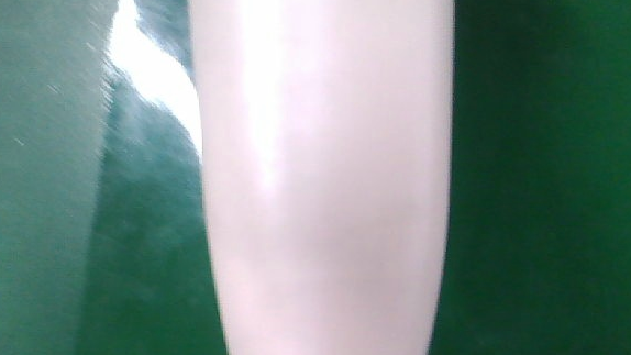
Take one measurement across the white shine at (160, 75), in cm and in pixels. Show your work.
Physical size ≈ 2.4 cm
Edge pixels: (137, 93), (179, 62)
Size in pixels = √((179 - 137)² + (93 - 62)²) = 52 px
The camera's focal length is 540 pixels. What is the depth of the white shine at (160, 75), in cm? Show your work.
Distance from the camera = focal length × physical size / size in pixels = 540 × 2.4 / 52 = 24.9 cm
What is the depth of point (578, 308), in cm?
23.6
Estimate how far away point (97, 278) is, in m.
0.26
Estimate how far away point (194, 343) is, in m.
0.26
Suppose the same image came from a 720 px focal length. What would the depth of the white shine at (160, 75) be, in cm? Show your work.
Distance from the camera = focal length × physical size / size in pixels = 720 × 2.4 / 52 = 33.2 cm
